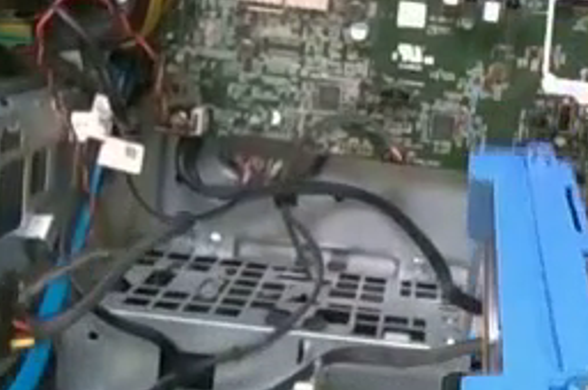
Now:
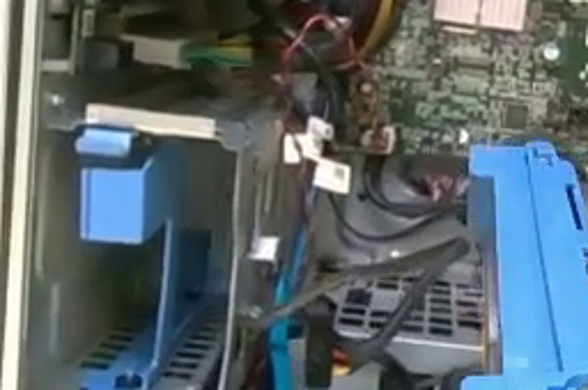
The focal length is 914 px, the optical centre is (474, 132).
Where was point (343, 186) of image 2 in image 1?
[134, 166]
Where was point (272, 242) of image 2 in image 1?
[45, 219]
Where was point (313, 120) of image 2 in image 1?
[99, 98]
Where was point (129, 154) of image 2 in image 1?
out of view
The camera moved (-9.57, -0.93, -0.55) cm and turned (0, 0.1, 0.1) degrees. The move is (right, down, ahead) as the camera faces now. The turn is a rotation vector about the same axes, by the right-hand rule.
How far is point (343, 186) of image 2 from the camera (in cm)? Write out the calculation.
In image 1: (134, 166)
Lens distortion: small
Corrected for the turn = (134, 166) rotated by (0, -0.1, -0.1) degrees = (132, 167)
Parallax in x = 132 - 343 = -211 px
Pixels from centre = 132 - 474 = -342 px
Depth = (focal length * move right - pixels from centre * move ahead) / parallax = (914 * (-9.57) - (-342) * (-0.55)) / (-211) = (-8746.98 - 188.1) / (-211) = -8935.08 / (-211) = 42.3 cm
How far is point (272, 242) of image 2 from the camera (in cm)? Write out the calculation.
In image 1: (45, 219)
Lens distortion: small
Corrected for the turn = (45, 219) rotated by (0, -0.1, -0.1) degrees = (43, 220)
Parallax in x = 43 - 272 = -229 px
Pixels from centre = 43 - 474 = -431 px
Depth = (focal length * move right - pixels from centre * move ahead) / parallax = (914 * (-9.57) - (-431) * (-0.55)) / (-229) = (-8746.98 - 237.05) / (-229) = -8984.03 / (-229) = 39.2 cm
